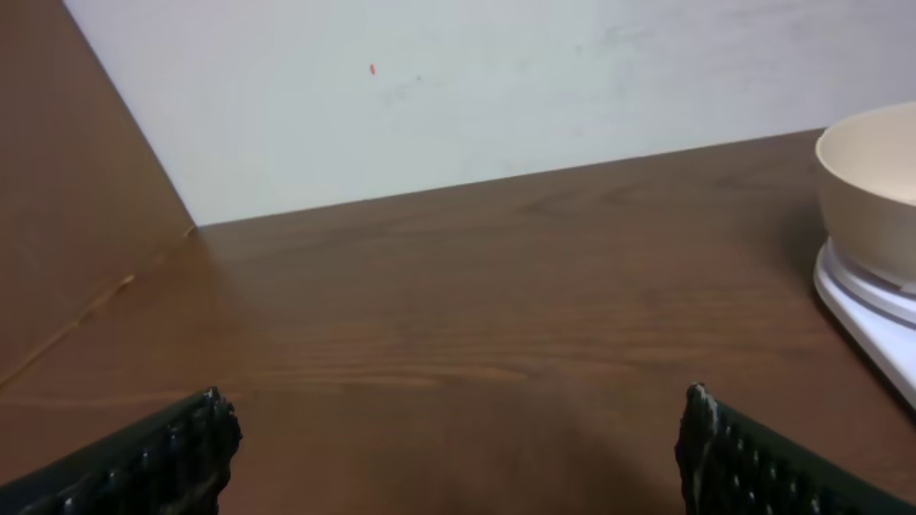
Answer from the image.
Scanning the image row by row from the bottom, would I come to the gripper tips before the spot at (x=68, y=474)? no
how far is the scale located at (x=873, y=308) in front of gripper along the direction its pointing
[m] about 0.147m
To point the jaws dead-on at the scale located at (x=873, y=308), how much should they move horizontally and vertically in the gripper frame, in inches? right by 9.1in; down by 2.6in
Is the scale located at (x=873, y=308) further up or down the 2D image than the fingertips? up
